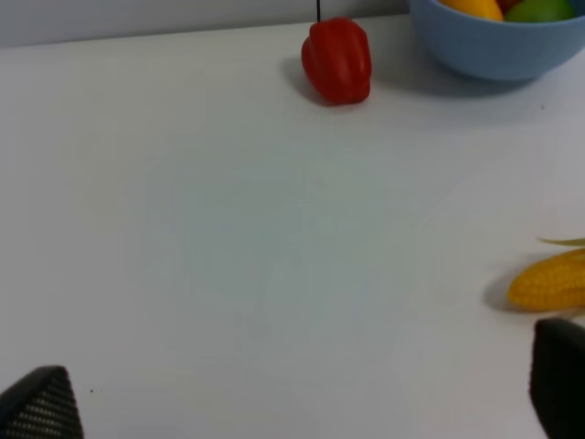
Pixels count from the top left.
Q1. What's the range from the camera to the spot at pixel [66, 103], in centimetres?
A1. 58.8 cm

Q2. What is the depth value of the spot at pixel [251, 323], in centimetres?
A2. 40.5 cm

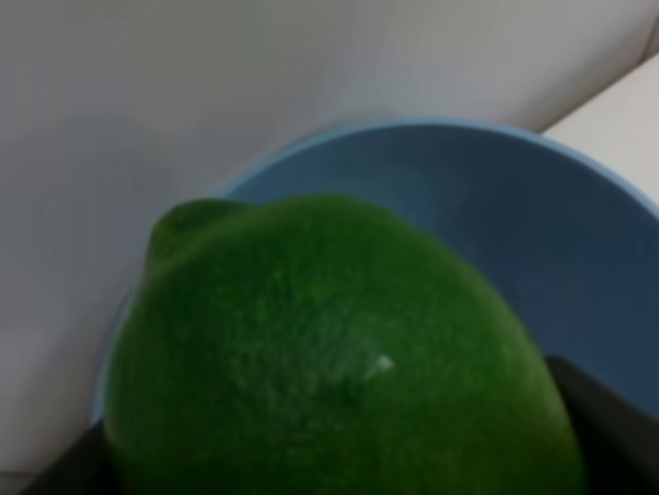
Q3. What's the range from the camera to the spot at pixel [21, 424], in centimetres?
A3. 25.9 cm

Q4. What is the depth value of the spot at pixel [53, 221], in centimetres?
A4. 18.8 cm

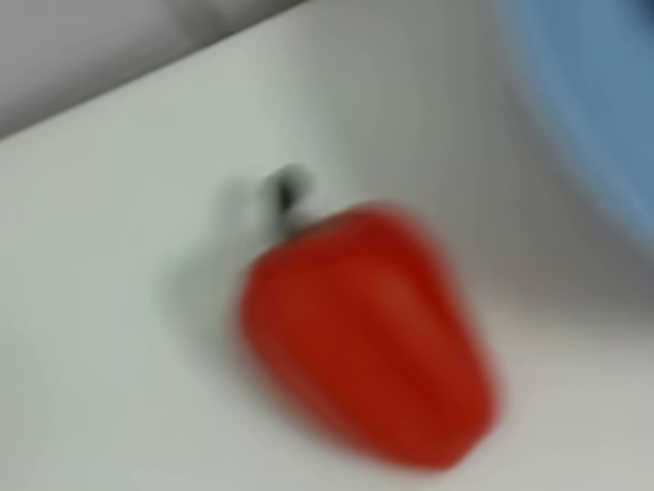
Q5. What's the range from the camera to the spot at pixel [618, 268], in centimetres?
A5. 37.1 cm

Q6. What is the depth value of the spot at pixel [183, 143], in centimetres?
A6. 40.8 cm

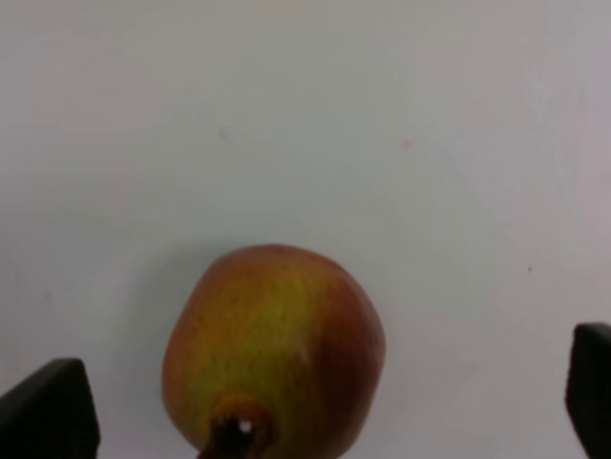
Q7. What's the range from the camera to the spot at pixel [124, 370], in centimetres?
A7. 23.9 cm

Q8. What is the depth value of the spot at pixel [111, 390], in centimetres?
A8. 24.0 cm

